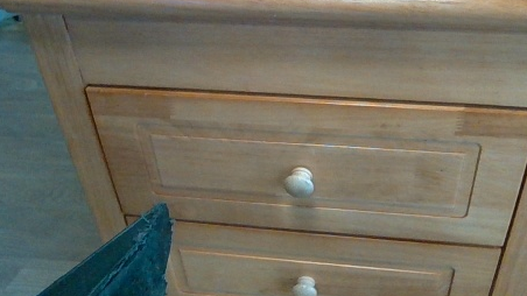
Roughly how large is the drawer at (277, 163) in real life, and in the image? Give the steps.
True size ≈ 36.6 cm
Endpoints: (105, 153), (521, 178)
Size in pixels = √((521 − 105)² + (178 − 153)²) = 417 px
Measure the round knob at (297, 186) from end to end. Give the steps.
True size ≈ 2.6 cm
Endpoints: (290, 194), (311, 173)
Size in pixels = √((311 − 290)² + (194 − 173)²) = 30 px
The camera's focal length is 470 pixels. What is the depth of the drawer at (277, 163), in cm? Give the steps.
Distance from the camera = focal length × true size / size in pixels = 470 × 36.6 / 417 = 41.3 cm
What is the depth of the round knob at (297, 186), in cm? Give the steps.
Distance from the camera = focal length × true size / size in pixels = 470 × 2.6 / 30 = 40.7 cm
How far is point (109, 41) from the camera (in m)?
0.362
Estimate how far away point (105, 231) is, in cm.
48.4
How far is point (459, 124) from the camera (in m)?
0.362
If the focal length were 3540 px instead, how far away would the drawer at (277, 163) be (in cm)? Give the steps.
Distance from the camera = focal length × true size / size in pixels = 3540 × 36.6 / 417 = 310.7 cm
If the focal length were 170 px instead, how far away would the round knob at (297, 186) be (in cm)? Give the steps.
Distance from the camera = focal length × true size / size in pixels = 170 × 2.6 / 30 = 14.7 cm
